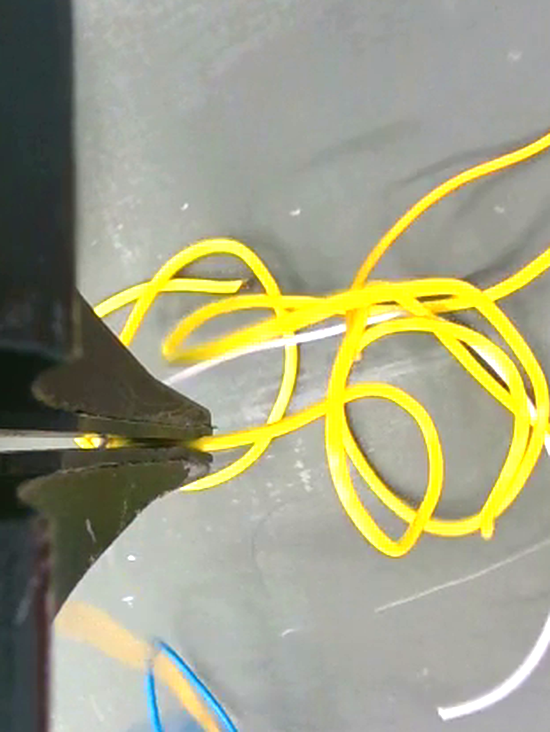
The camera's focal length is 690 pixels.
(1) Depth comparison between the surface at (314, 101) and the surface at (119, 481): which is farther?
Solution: the surface at (314, 101)
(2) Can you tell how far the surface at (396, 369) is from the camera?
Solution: 0.171 m
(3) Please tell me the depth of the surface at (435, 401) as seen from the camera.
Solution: 0.171 m
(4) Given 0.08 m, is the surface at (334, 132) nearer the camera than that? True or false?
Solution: false
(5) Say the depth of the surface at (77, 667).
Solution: 0.235 m
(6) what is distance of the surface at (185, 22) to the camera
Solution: 0.161 m
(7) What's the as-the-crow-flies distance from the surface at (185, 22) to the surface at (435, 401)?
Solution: 0.104 m
